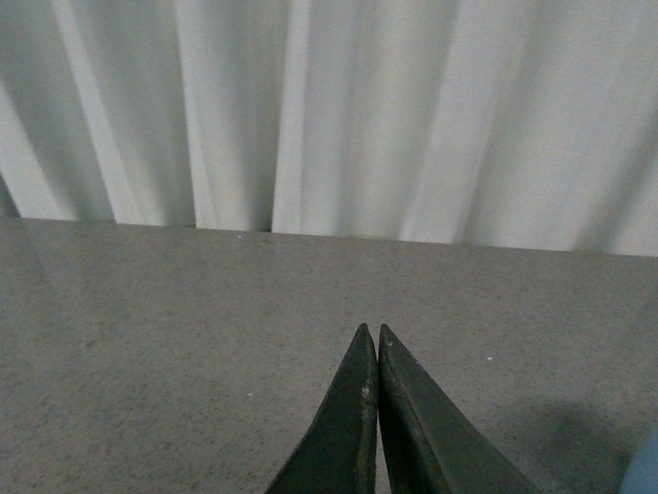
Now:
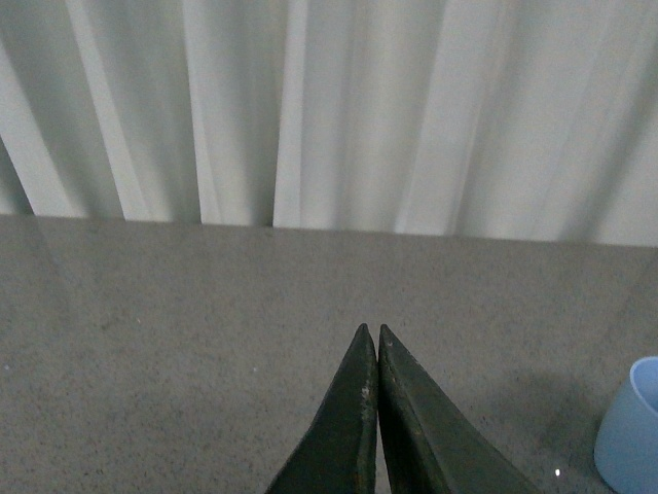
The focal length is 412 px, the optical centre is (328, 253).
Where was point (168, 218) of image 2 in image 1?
[160, 222]
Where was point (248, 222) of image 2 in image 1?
[245, 228]
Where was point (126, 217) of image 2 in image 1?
[118, 221]
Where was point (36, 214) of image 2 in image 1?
[22, 216]
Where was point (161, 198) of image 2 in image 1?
[155, 201]
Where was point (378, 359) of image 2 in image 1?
on the gripper
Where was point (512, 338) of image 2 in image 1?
[526, 360]
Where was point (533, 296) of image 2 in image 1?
[546, 313]
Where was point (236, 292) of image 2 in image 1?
[232, 306]
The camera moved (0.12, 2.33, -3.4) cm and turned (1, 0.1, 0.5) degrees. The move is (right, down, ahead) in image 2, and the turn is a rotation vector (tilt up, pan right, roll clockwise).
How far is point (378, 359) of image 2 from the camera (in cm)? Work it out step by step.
Match in image 1: it moves with the camera, so can't triangulate
Depth ~ 8.6 cm
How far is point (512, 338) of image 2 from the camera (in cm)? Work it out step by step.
Match in image 1: (526, 360)
Lens distortion: small
Without the rotation = (526, 360) rotated by (-1, -0.1, -0.5) degrees = (527, 366)
Disparity in y = 366 - 338 = 28 px
Pixels from centre = 366 - 253 = 113 px
Depth = (focal length * move down - pixels from centre * move ahead) / disparity = (412 * 2.33 - 113 * (-3.4)) / 28 = (959.96 - (-384.2)) / 28 = 1344.16 / 28 = 48.0 cm
